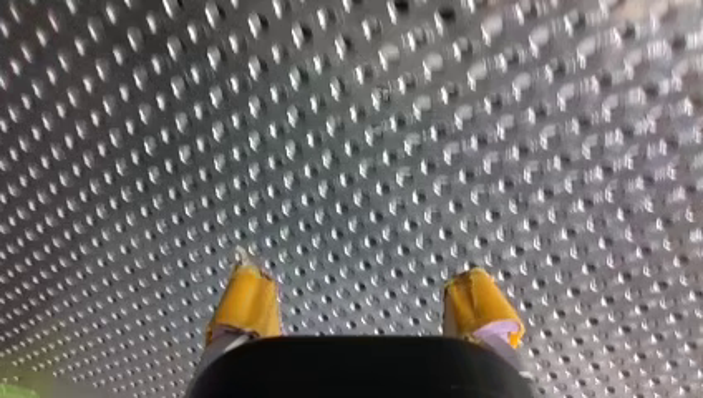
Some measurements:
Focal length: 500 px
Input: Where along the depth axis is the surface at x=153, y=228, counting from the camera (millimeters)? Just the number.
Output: 321
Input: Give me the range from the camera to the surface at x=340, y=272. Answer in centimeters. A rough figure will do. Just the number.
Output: 32
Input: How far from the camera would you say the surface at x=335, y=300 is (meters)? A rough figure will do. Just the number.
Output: 0.33
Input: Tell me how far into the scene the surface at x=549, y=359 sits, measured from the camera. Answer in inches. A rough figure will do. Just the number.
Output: 13
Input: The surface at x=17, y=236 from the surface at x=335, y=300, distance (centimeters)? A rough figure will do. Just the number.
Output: 23
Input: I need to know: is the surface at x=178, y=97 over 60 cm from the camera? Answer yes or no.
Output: No.
